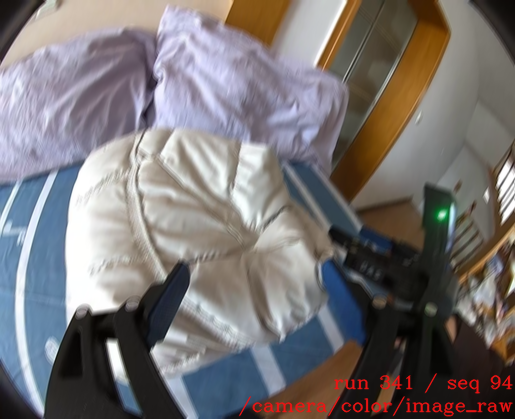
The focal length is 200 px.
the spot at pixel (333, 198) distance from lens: 56.4 centimeters
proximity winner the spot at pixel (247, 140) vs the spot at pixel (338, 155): the spot at pixel (247, 140)
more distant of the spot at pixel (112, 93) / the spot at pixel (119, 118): the spot at pixel (119, 118)
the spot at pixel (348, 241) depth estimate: 19.5 centimeters
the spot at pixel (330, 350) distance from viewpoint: 25.2 centimeters
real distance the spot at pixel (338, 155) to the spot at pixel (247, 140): 135.1 centimeters
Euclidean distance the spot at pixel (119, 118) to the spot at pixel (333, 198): 61.0 centimeters
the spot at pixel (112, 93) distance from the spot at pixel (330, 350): 65.4 centimeters
